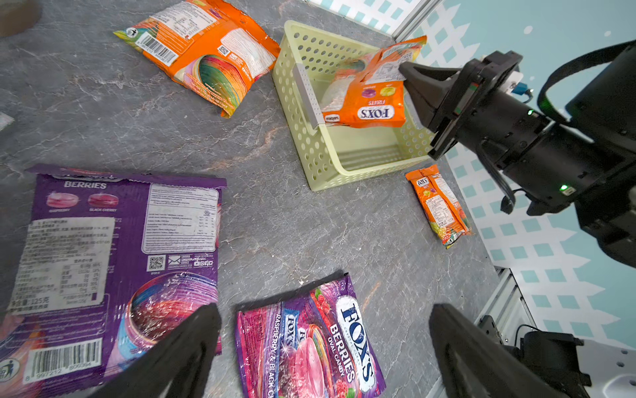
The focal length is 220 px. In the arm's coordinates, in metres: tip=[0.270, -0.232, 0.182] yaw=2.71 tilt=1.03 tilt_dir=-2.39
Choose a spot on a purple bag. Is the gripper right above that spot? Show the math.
Purple bag: pixel (303, 346)
Where the gripper would land: (230, 312)
Error right in the picture: about 0.072 m
Error up in the picture: about -0.029 m
Picture right, in the arm's axes = (cos(yaw), sin(yaw)) = (cos(2.71), sin(2.71)) = (-0.908, 0.418)
Picture up, in the arm's axes = (-sin(yaw), cos(yaw)) = (-0.418, -0.908)
Move = error right * picture right + error up * picture up = 0.072 * (-0.908, 0.418) + (-0.029) * (-0.418, -0.908) = (-0.053, 0.056) m
Target = tip + move = (0.270, -0.232) + (-0.053, 0.056) = (0.217, -0.176) m
Length of the move = sqrt((-0.053)^2 + 0.056^2) = 0.077 m
Lined up (within 0.02 m)? 0.077 >= 0.02, so no
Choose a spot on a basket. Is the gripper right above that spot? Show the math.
Basket: pixel (369, 148)
Where the gripper would land: (230, 312)
Error right in the picture: about 0.214 m
Error up in the picture: about 0.267 m
Picture right, in the arm's axes = (cos(yaw), sin(yaw)) = (cos(2.71), sin(2.71)) = (-0.908, 0.418)
Picture up, in the arm's axes = (-sin(yaw), cos(yaw)) = (-0.418, -0.908)
Move = error right * picture right + error up * picture up = 0.214 * (-0.908, 0.418) + 0.267 * (-0.418, -0.908) = (-0.306, -0.153) m
Target = tip + move = (0.270, -0.232) + (-0.306, -0.153) = (-0.036, -0.385) m
Length of the move = sqrt((-0.306)^2 + (-0.153)^2) = 0.342 m
Lined up (within 0.02 m)? 0.342 >= 0.02, so no
